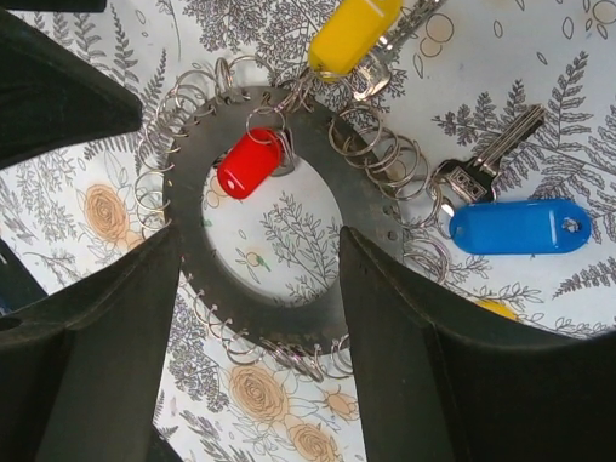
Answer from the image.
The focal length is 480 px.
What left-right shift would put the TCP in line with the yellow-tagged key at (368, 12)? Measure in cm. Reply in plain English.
Maybe 4.3 cm right.
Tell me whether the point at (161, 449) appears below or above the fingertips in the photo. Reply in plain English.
In the photo, the point at (161, 449) is below the fingertips.
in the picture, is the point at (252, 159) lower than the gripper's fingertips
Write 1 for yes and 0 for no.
0.
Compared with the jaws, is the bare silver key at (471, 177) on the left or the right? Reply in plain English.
Right, that's it.
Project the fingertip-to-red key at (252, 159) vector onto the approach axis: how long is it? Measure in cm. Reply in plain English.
Around 7.3 cm forward.
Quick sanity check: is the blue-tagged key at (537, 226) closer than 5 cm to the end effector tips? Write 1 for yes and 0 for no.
0
